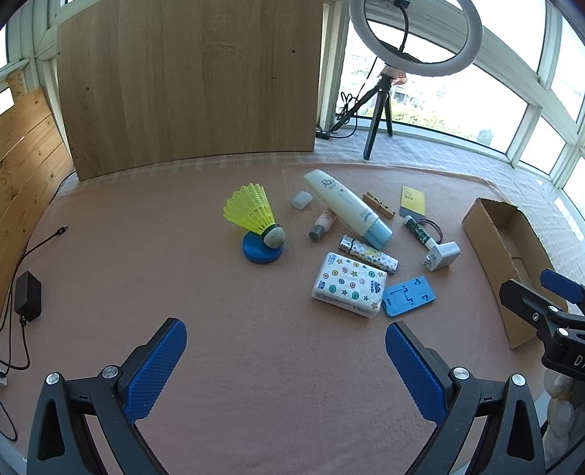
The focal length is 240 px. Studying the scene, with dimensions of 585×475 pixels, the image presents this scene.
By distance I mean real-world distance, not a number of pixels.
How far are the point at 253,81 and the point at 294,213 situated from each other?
26.1 centimetres

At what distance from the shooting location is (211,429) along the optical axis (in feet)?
0.533

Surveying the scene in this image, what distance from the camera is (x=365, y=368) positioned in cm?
21.5

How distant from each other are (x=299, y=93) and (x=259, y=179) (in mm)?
186

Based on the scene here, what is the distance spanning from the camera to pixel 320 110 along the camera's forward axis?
1.722ft

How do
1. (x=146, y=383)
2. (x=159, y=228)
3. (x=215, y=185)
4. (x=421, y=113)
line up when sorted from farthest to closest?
(x=421, y=113) > (x=215, y=185) > (x=159, y=228) > (x=146, y=383)

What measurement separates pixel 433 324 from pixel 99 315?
421 millimetres

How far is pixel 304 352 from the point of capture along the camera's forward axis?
0.734ft

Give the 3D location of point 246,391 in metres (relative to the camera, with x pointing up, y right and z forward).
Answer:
(-0.147, -0.043, 0.193)

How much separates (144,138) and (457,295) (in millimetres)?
608

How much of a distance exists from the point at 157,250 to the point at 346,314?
256mm

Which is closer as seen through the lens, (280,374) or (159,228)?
(280,374)

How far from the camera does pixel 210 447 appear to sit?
0.492 feet

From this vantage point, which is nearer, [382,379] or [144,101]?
[382,379]

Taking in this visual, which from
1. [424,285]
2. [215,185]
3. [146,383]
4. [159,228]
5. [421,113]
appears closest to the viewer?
[146,383]

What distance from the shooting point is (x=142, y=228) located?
0.313 m

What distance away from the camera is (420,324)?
24.9 centimetres

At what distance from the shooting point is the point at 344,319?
0.250 metres

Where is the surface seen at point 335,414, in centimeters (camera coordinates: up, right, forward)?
(-16.9, 4.3, 18.3)

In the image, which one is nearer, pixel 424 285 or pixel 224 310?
pixel 224 310

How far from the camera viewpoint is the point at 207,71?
0.336m

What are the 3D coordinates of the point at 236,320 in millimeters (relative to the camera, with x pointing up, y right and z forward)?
(-88, -60, 241)

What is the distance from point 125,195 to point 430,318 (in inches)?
20.65
